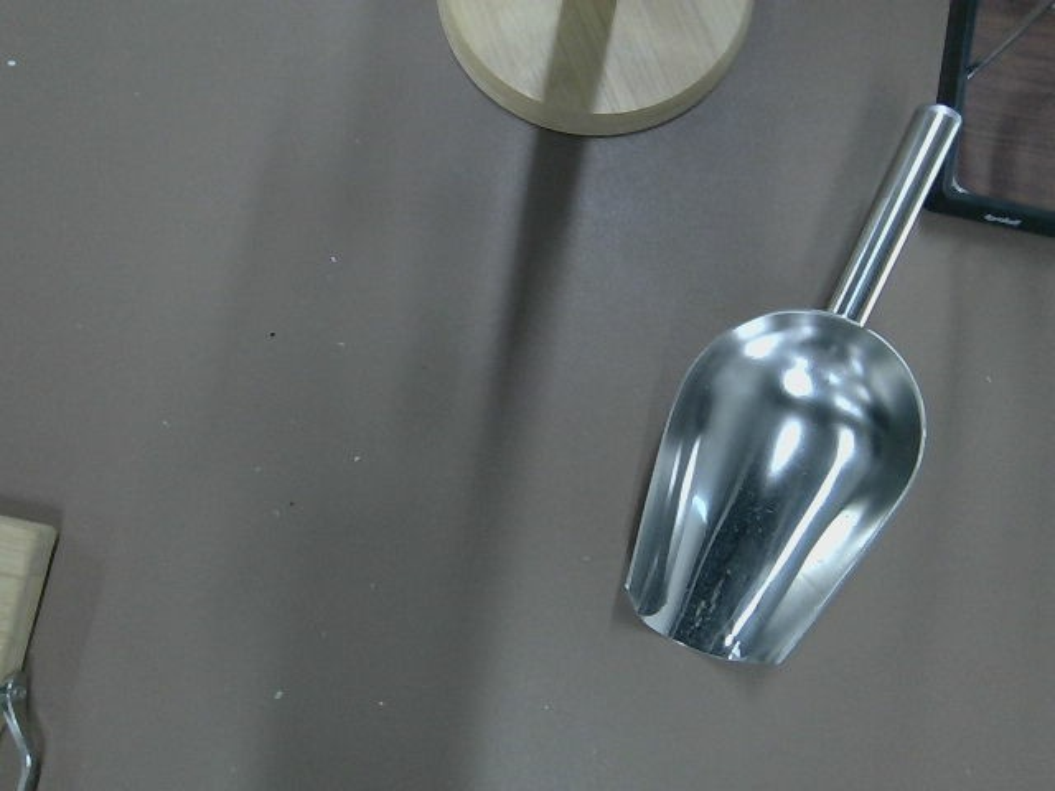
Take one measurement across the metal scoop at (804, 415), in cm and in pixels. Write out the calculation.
Actual span ≈ 23.9 cm
Opposite edges: (689, 645), (956, 113)
Apparent span = sqrt((956 - 689)^2 + (645 - 113)^2) = 595 px
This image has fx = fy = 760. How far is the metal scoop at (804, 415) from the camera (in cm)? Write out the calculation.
Depth = focal length * actual span / apparent span = 760 * 23.9 / 595 = 30.5 cm
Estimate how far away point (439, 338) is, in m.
0.35
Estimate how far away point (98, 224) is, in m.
0.35
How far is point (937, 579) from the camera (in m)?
0.33
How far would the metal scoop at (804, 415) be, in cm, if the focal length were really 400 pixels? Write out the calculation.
Depth = focal length * actual span / apparent span = 400 * 23.9 / 595 = 16.1 cm
